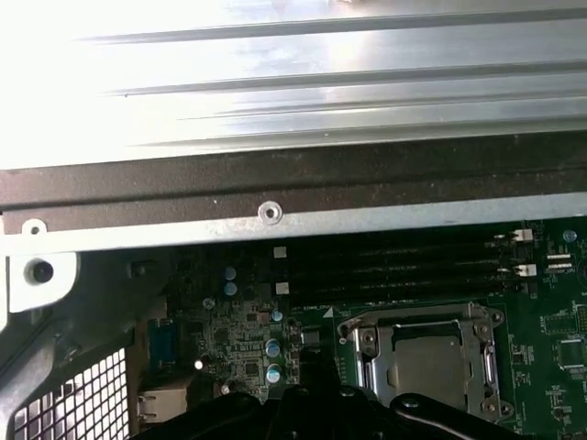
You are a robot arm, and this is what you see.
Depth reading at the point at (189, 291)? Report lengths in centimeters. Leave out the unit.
22.2
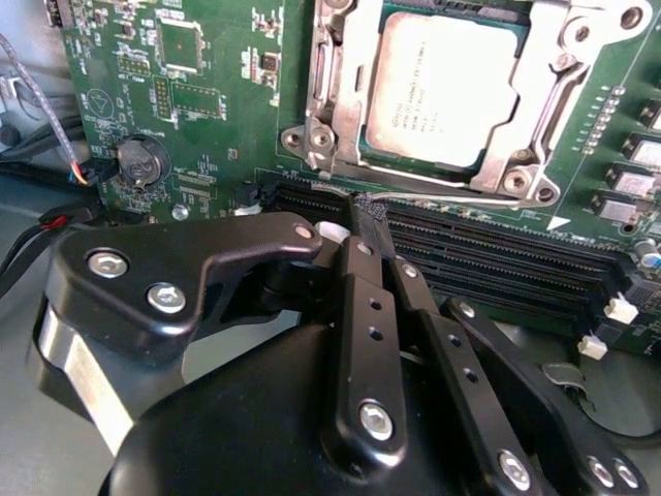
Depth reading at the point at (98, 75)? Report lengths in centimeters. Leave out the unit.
16.2
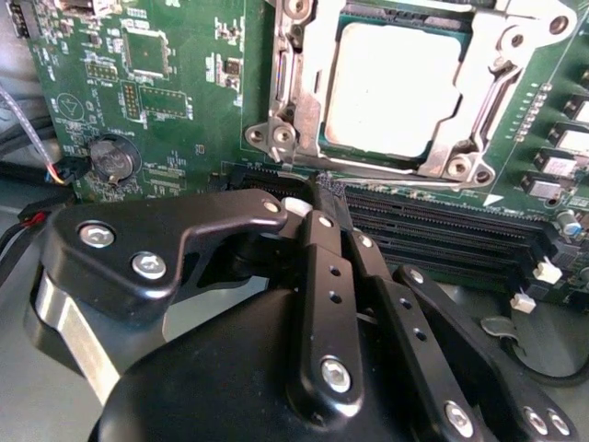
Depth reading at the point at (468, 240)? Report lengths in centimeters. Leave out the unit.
16.4
